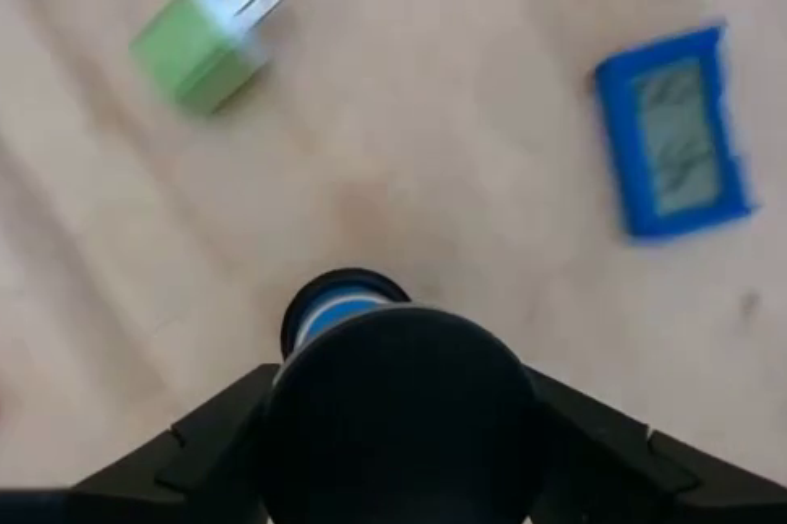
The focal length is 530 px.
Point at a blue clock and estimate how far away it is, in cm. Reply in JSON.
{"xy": [680, 179], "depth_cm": 17.3}
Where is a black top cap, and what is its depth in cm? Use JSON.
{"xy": [398, 469], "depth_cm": 8.4}
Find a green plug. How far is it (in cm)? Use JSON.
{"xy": [197, 51], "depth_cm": 16.7}
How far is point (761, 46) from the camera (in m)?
0.176
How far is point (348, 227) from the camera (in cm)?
20.0
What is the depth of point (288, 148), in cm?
19.8
